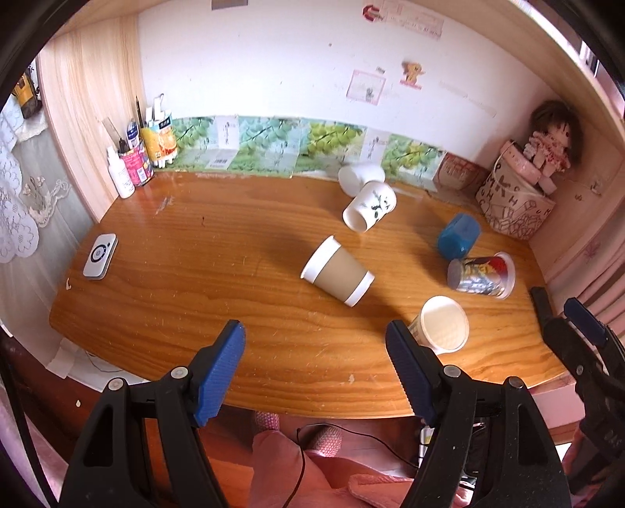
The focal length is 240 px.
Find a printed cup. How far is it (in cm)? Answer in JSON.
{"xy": [333, 269], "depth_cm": 30.7}
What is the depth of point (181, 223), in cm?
39.6
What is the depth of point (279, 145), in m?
0.54
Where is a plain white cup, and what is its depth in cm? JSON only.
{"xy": [354, 177], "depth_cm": 44.8}
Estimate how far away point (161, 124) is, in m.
0.40
